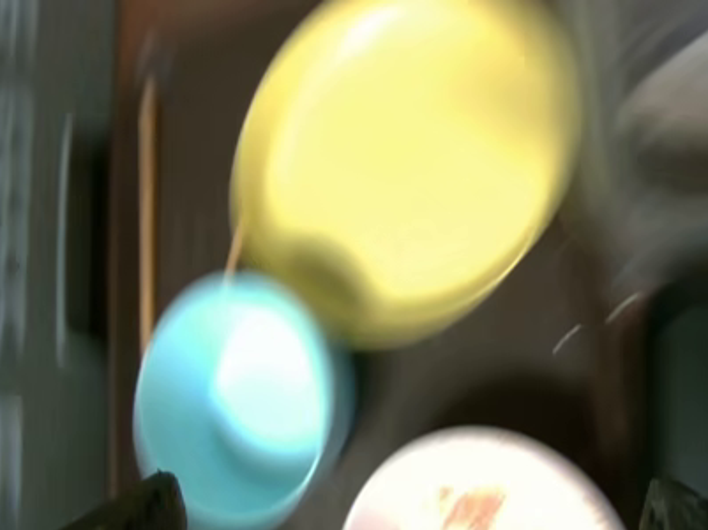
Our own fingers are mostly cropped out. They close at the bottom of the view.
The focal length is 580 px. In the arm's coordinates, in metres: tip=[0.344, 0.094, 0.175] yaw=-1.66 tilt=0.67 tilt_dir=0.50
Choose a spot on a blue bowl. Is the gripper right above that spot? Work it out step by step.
Blue bowl: pixel (244, 394)
Going straight down, the gripper lands at: (568, 437)
Error right in the image: about -0.178 m
Error up in the image: about 0.016 m
Image right, in the arm's axes = (cos(yaw), sin(yaw)) = (cos(-1.66), sin(-1.66)) = (-0.089, -0.996)
Image up, in the arm's axes = (-sin(yaw), cos(yaw)) = (0.996, -0.089)
Move = error right * image right + error up * image up = -0.178 * (-0.089, -0.996) + 0.016 * (0.996, -0.089) = (0.032, 0.176) m
Target = tip + move = (0.344, 0.094) + (0.032, 0.176) = (0.376, 0.270) m
Distance to move = sqrt(0.032^2 + 0.176^2) = 0.179 m
Lined up (within 0.02 m)? 0.179 >= 0.02, so no
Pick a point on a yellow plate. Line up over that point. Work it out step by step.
Yellow plate: pixel (414, 124)
Going straight down, the gripper lands at: (568, 437)
Error right in the image: about -0.074 m
Error up in the image: about 0.159 m
Image right, in the arm's axes = (cos(yaw), sin(yaw)) = (cos(-1.66), sin(-1.66)) = (-0.089, -0.996)
Image up, in the arm's axes = (-sin(yaw), cos(yaw)) = (0.996, -0.089)
Move = error right * image right + error up * image up = -0.074 * (-0.089, -0.996) + 0.159 * (0.996, -0.089) = (0.165, 0.060) m
Target = tip + move = (0.344, 0.094) + (0.165, 0.060) = (0.509, 0.154) m
Distance to move = sqrt(0.165^2 + 0.060^2) = 0.176 m
Already lined up (within 0.02 m)? 0.176 >= 0.02, so no
